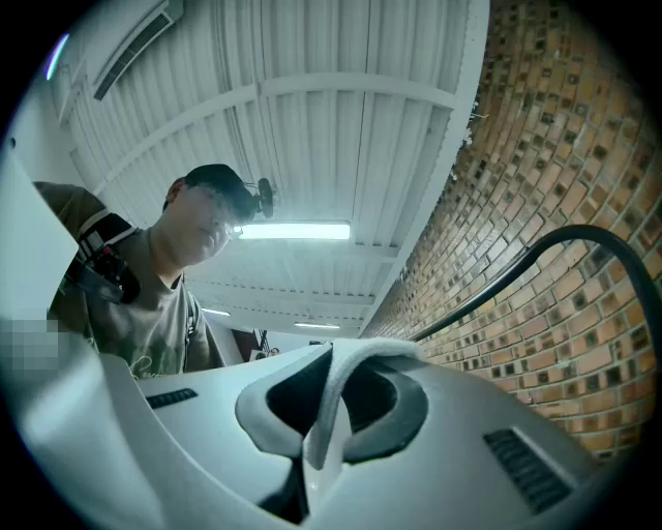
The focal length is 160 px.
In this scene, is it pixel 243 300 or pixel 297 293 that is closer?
pixel 297 293

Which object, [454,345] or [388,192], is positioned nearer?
[454,345]

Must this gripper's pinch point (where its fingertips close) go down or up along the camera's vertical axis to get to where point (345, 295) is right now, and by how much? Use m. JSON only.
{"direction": "down", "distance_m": 0.590}

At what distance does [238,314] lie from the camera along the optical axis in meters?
4.579

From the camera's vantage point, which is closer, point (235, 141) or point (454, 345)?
point (454, 345)

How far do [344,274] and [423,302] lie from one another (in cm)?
161.8

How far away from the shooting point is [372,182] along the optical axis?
1.390 meters

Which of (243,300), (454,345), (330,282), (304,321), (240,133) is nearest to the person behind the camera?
(454,345)

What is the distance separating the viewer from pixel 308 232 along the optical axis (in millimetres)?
1405

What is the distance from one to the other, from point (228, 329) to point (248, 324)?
88.07 inches

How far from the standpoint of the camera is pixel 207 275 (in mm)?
3148

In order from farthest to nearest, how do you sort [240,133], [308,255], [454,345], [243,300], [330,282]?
[243,300] > [330,282] > [308,255] > [240,133] > [454,345]

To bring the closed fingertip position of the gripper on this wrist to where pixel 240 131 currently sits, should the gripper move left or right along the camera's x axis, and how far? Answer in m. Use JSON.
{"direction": "left", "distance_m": 0.824}

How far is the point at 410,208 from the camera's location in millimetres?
1568

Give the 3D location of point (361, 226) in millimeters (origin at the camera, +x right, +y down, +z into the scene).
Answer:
(347, -475, 1833)

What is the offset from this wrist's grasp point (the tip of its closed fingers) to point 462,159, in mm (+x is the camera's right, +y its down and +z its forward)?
(787, -686, 558)

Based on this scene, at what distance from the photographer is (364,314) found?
4.031 m

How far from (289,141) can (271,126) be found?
20.1 cm

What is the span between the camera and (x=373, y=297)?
329.3 centimetres

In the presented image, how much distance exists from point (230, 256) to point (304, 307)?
2.227 m

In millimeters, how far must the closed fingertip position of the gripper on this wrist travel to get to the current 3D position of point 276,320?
5061

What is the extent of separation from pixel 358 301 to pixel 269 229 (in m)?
2.459

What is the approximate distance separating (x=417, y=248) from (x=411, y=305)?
54.5 centimetres

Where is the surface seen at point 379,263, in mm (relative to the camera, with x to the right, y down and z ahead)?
(715, -31, 2347)

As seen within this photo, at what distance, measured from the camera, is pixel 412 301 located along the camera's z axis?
4.480 feet

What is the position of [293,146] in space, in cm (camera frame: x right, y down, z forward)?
(-34.9, -105.4, 116.5)

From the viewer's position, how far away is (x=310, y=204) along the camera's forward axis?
163.6 cm
